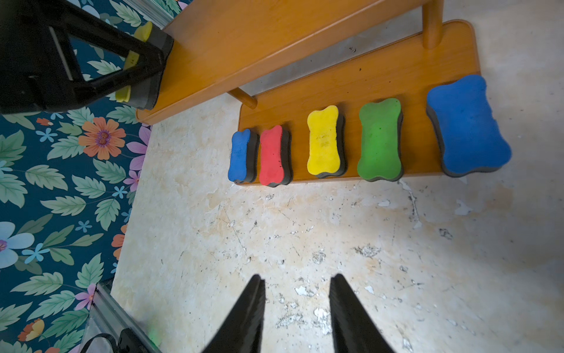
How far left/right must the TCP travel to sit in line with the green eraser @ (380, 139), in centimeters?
right by 8.0 centimeters

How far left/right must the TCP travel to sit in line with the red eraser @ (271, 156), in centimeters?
left by 2.5 centimeters

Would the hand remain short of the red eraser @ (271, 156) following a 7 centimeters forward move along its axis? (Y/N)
Y

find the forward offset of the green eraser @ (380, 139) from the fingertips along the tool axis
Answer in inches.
4.4 inches

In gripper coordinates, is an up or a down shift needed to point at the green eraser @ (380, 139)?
up

